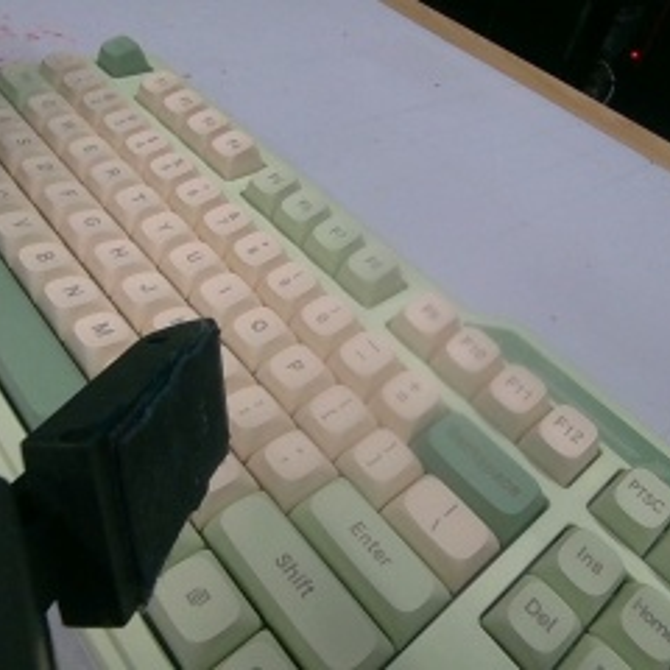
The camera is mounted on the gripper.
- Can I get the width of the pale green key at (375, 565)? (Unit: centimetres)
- 1.6 centimetres
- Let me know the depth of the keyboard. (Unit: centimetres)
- 15.3 centimetres
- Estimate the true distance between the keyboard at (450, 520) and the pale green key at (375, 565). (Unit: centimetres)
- 2.2 centimetres
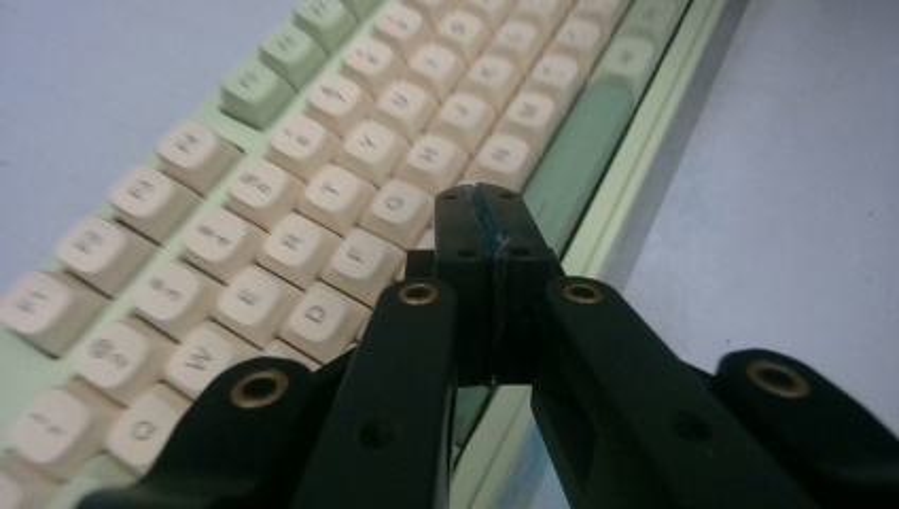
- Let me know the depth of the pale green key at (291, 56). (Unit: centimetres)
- 15.2 centimetres
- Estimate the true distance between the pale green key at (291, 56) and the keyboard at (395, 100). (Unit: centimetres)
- 3.9 centimetres
